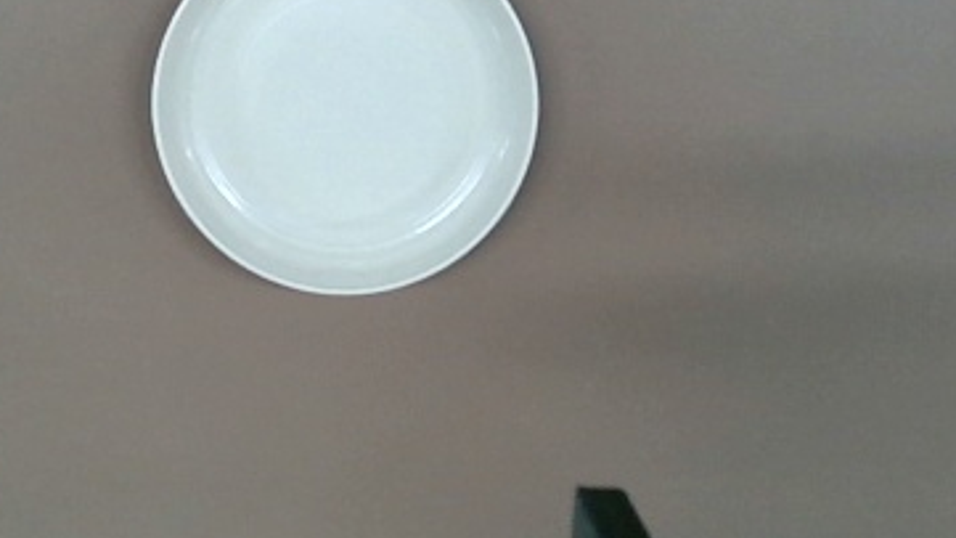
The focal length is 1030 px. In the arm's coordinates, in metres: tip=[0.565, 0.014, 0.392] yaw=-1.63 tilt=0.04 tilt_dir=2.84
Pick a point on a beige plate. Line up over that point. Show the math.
Beige plate: pixel (342, 104)
Where the gripper would land: (328, 132)
Offset right in the image ~ 0.008 m
Offset up in the image ~ 0.016 m
Image right, in the arm's axes = (cos(yaw), sin(yaw)) = (cos(-1.63), sin(-1.63)) = (-0.059, -0.998)
Image up, in the arm's axes = (-sin(yaw), cos(yaw)) = (0.998, -0.059)
Move = offset right * image right + offset up * image up = 0.008 * (-0.059, -0.998) + 0.016 * (0.998, -0.059) = (0.015, -0.009) m
New position = tip + move = (0.565, 0.014) + (0.015, -0.009) = (0.580, 0.005) m
Length of the move = sqrt(0.015**2 + (-0.009)**2) = 0.017 m
Lined up before moving (within 0.02 m)? 0.017 < 0.02, so yes
